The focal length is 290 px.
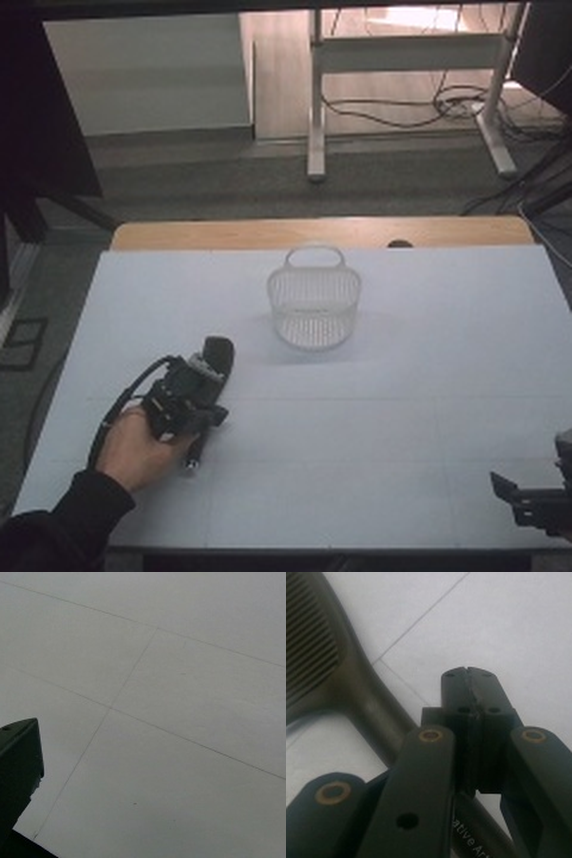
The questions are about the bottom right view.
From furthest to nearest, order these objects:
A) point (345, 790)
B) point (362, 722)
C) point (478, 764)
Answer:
point (362, 722), point (478, 764), point (345, 790)

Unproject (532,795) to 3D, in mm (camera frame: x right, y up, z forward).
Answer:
(24, -19, 65)

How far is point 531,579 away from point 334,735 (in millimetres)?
111

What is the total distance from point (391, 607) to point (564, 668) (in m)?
0.08

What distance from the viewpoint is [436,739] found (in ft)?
0.26

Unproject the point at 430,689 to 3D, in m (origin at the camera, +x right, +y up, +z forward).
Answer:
(0.001, 0.011, 0.123)

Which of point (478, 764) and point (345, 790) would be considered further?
point (478, 764)

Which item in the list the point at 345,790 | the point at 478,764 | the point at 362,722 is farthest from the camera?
the point at 362,722

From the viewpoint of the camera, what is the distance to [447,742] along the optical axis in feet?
0.25

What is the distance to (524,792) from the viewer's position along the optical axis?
0.229 ft

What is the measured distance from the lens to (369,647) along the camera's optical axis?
12.4 centimetres

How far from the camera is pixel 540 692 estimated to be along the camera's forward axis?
124 millimetres

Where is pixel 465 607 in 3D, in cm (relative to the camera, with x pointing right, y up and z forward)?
(1.6, 4.7, 12.7)

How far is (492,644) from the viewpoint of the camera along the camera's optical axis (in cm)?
12.6

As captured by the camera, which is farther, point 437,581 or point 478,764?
point 437,581

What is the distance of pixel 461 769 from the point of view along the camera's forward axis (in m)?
0.09

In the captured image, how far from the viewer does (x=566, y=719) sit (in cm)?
12.3

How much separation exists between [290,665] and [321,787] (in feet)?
0.23

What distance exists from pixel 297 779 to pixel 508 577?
125 mm

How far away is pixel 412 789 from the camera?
0.06 meters

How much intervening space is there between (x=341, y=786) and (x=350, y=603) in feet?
0.29
